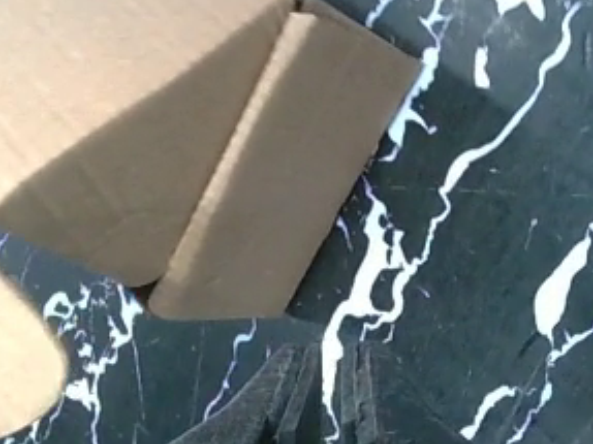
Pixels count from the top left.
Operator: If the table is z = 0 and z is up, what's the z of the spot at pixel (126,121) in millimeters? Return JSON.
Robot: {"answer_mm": 81}
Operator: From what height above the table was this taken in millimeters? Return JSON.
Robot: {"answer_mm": 190}
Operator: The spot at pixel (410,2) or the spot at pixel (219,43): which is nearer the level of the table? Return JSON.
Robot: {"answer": "spot at pixel (410,2)"}
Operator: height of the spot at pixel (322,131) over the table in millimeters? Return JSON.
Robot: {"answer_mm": 26}
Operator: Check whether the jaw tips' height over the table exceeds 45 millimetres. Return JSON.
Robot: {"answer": true}
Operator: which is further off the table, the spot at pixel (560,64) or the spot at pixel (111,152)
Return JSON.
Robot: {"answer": "spot at pixel (111,152)"}
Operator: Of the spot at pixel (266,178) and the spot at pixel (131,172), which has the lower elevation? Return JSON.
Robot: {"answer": "spot at pixel (266,178)"}
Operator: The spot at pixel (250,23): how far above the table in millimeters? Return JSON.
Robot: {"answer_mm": 61}
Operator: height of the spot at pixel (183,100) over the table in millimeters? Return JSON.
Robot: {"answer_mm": 70}
